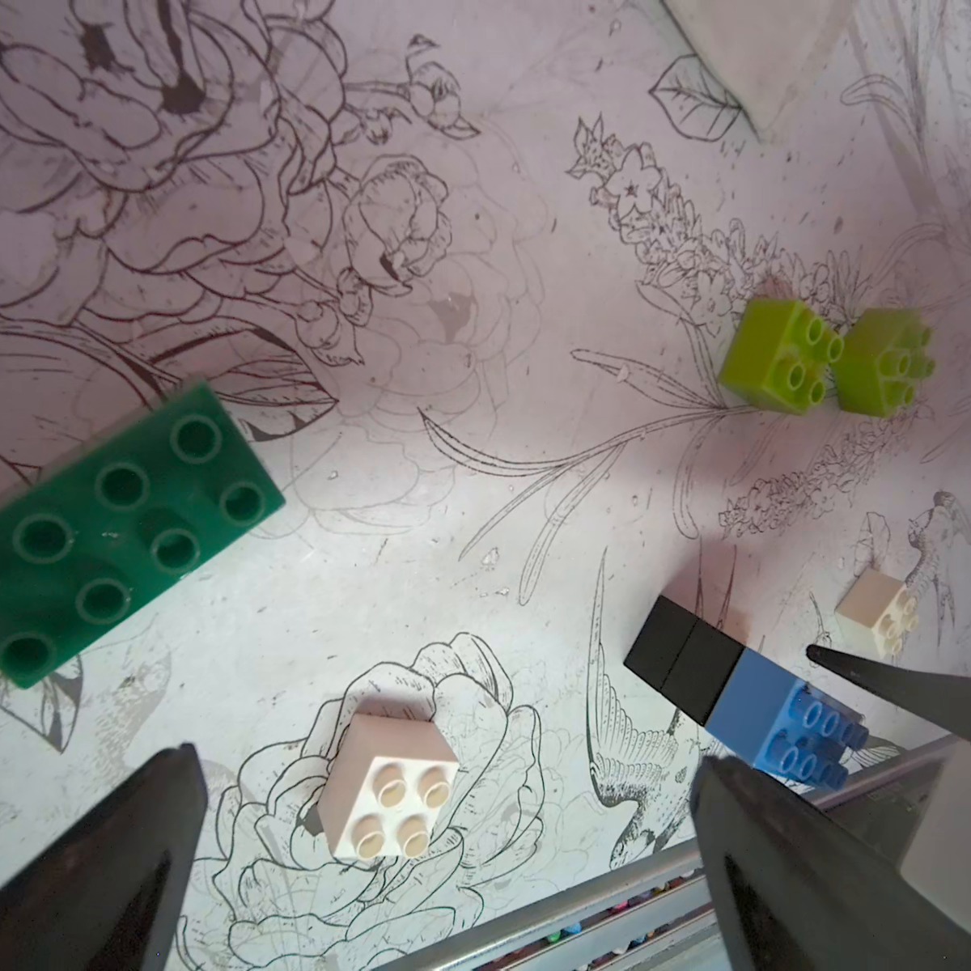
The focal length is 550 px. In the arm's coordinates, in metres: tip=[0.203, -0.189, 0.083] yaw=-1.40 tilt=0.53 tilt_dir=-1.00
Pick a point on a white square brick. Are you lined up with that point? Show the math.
White square brick: at (389, 786)
Going straight down, the gripper lands at: (332, 598)
Gap right in the picture ≈ 0.008 m
Gap up in the picture ≈ -0.048 m
Picture right, in the arm's axes = (cos(yaw), sin(yaw)) = (cos(-1.40), sin(-1.40)) = (0.170, -0.985)
Picture up, in the arm's axes = (-sin(yaw), cos(yaw)) = (0.985, 0.170)
Move = gap right · picture right + gap up · picture up = 0.008 · (0.170, -0.985) + (-0.048) · (0.985, 0.170) = (-0.046, -0.016) m
Goal = tip + move = (0.203, -0.189) + (-0.046, -0.016) = (0.157, -0.205) m
Length of the move = √((-0.046)² + (-0.016)²) = 0.049 m
Lined up (within 0.02 m)? 0.049 ≥ 0.02, so no
